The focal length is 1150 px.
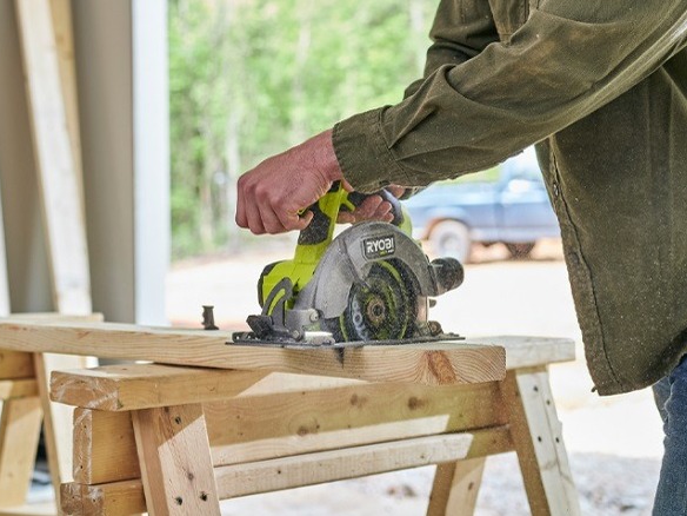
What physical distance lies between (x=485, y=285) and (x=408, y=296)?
8.26 metres

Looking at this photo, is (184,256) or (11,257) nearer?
(11,257)

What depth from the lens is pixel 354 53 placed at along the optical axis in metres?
14.4

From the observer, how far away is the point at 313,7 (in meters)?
14.7

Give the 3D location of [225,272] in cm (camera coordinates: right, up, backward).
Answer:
(-144, -18, -1392)

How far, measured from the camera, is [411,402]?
225 cm

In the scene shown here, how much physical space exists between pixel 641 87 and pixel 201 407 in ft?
2.84

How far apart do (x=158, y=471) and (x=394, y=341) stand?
0.45 m

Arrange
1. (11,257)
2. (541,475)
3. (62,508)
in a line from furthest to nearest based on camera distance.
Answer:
(11,257)
(541,475)
(62,508)

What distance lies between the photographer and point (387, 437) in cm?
221

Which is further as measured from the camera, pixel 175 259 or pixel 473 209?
pixel 175 259

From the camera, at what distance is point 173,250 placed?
1502 cm

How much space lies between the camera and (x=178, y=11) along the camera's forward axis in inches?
585

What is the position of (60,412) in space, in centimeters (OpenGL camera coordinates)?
(-82, -45, -330)

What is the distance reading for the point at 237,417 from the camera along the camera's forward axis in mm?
2022

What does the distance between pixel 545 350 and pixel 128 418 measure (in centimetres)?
93

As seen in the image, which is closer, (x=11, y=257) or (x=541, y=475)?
(x=541, y=475)

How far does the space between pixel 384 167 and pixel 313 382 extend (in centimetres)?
59

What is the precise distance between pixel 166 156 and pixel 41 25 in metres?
0.75

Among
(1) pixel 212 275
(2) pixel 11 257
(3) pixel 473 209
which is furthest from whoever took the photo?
(1) pixel 212 275

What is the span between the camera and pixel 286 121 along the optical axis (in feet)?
48.7

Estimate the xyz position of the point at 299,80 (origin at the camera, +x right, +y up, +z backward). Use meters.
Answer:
(-0.57, 2.29, -14.84)

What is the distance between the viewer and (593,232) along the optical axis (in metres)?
1.74
